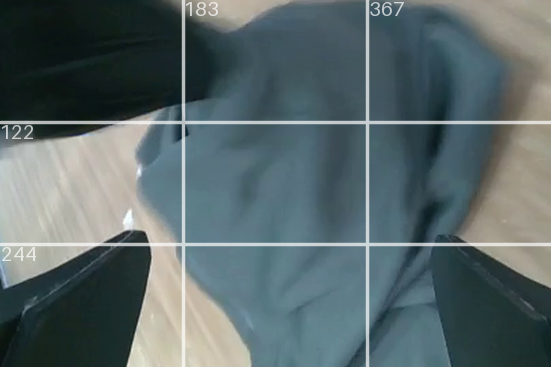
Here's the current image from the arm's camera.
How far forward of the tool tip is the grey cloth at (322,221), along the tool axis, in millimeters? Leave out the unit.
77
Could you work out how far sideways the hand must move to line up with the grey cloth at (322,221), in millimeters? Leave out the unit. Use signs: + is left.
-16
